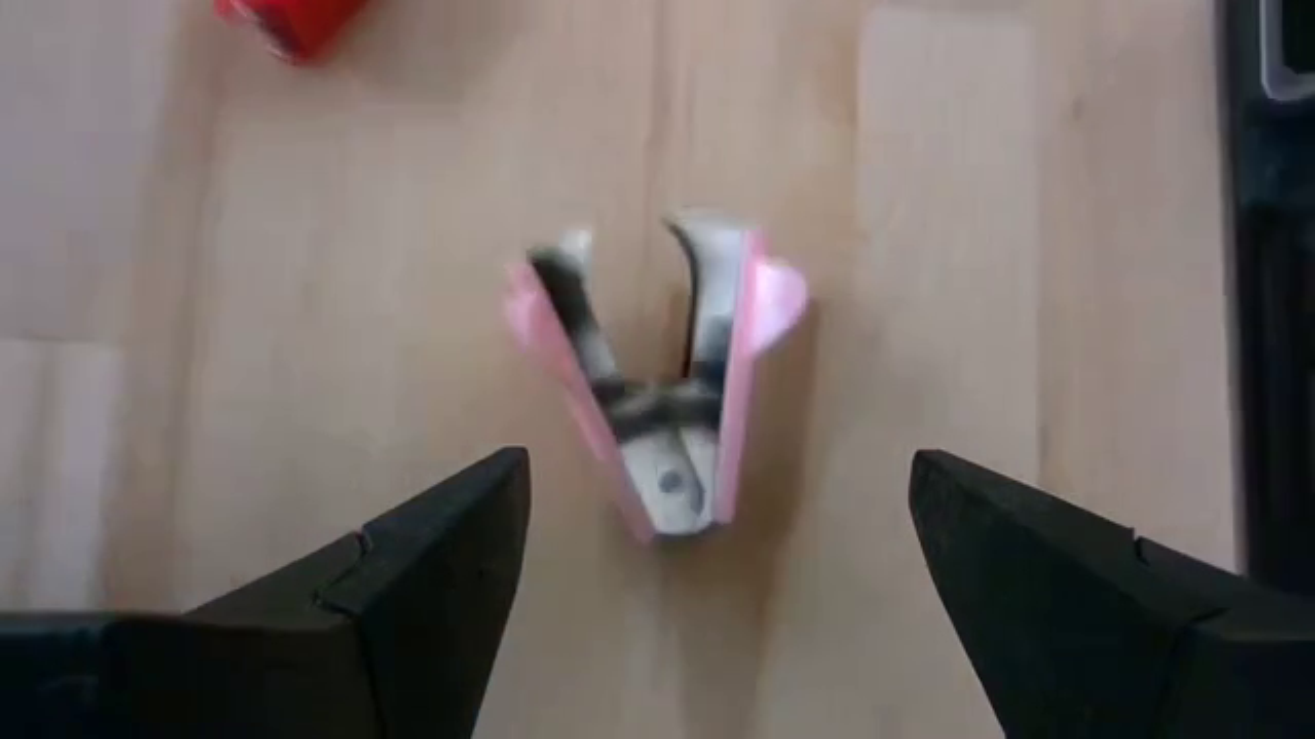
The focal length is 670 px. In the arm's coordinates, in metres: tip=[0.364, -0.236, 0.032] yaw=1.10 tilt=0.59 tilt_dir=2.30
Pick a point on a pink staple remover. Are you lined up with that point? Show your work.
Pink staple remover: at (658, 391)
Spot straight below the gripper: (705, 493)
Error right in the picture ≈ -0.010 m
Error up in the picture ≈ 0.017 m
Picture right, in the arm's axes = (cos(yaw), sin(yaw)) = (cos(1.10), sin(1.10)) = (0.454, 0.891)
Picture up, in the arm's axes = (-sin(yaw), cos(yaw)) = (-0.891, 0.454)
Move = error right × picture right + error up × picture up = -0.010 × (0.454, 0.891) + 0.017 × (-0.891, 0.454) = (-0.020, -0.001) m
Goal = tip + move = (0.364, -0.236) + (-0.020, -0.001) = (0.344, -0.237) m
Distance to move = √((-0.020)² + (-0.001)²) = 0.02002 m
Lined up (within 0.02 m)? 0.02002 ≥ 0.02, so no
